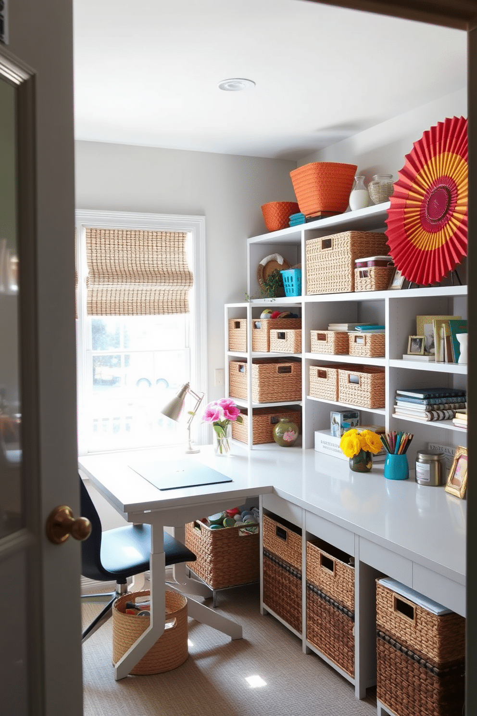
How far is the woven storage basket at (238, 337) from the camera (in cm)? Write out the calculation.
Edges: (238, 318), (238, 351)
Real size ≈ 19.8 cm
Apparent size = 351 - 318 = 33 px
Focal length ≈ 650 px
Distance = focal length * real size / apparent size = 650 * 19.8 / 33 = 390.0 cm
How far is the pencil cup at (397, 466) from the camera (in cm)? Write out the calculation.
Edges: (396, 454), (396, 480)
Real size ≈ 11.7 cm
Apparent size = 480 - 454 = 26 px
Distance = focal length * real size / apparent size = 650 * 11.7 / 26 = 292.5 cm
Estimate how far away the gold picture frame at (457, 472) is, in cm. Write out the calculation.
Edges: (466, 447), (453, 495)
Real size ≈ 20.3 cm
Apparent size = sqrt((466 - 453)^2 + (495 - 447)^2) = 50 px
Distance = focal length * real size / apparent size = 650 * 20.3 / 50 = 263.9 cm
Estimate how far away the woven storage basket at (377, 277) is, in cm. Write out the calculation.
Edges: (354, 279), (393, 277)
Real size ≈ 18.1 cm
Apparent size = sqrt((393 - 354)^2 + (279 - 277)^2) = 39 px
Distance = focal length * real size / apparent size = 650 * 18.1 / 39 = 301.7 cm
